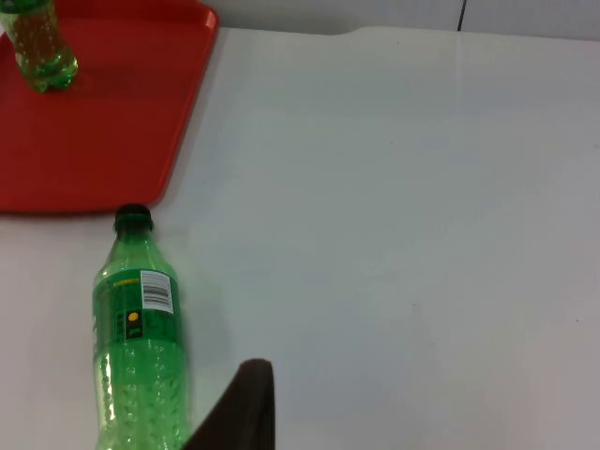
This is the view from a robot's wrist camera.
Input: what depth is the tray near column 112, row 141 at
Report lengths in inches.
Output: 22.7
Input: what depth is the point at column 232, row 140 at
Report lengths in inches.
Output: 23.0
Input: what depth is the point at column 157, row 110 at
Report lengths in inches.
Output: 24.0
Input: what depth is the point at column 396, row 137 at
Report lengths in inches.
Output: 22.9
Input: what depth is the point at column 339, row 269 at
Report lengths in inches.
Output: 18.8
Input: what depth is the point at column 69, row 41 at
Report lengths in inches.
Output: 27.3
